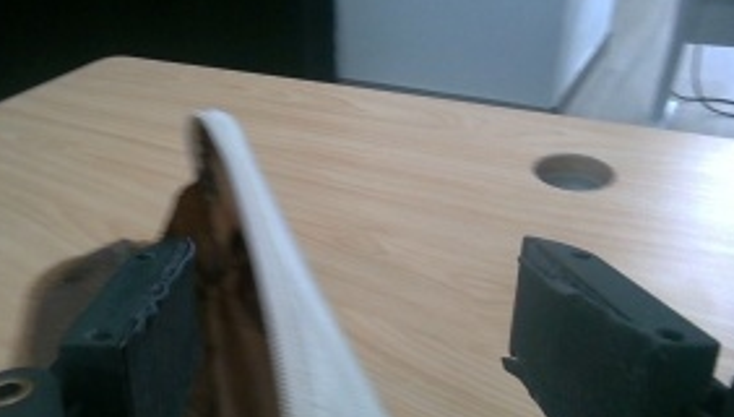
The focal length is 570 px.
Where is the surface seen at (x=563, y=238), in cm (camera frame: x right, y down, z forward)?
(10.8, 1.7, 32.6)

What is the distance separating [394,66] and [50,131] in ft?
5.209

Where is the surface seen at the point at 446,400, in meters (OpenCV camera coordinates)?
(0.032, 0.080, 0.234)

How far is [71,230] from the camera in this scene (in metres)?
0.352

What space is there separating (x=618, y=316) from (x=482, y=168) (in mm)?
329

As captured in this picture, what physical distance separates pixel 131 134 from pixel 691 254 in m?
0.417

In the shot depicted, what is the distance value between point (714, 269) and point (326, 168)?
0.238 m

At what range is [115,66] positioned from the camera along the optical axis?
0.639 m

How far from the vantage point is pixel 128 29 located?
3.360 ft

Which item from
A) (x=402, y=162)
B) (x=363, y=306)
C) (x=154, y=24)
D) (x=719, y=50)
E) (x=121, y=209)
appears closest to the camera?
(x=363, y=306)

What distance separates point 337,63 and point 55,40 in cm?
128.6

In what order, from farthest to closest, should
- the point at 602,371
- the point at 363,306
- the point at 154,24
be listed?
the point at 154,24
the point at 363,306
the point at 602,371

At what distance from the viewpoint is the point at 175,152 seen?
0.443m

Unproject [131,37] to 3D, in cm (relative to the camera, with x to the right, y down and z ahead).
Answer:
(-44.0, -31.8, 103.2)

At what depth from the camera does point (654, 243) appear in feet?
1.050

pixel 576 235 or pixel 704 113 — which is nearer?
pixel 576 235

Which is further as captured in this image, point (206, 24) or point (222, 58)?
point (222, 58)

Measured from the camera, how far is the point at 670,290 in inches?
11.32

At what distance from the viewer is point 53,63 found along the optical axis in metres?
0.830

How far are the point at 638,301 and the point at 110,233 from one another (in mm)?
336

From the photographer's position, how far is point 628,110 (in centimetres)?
190.5

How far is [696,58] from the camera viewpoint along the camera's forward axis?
222.3cm

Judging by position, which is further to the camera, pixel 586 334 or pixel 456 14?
pixel 456 14
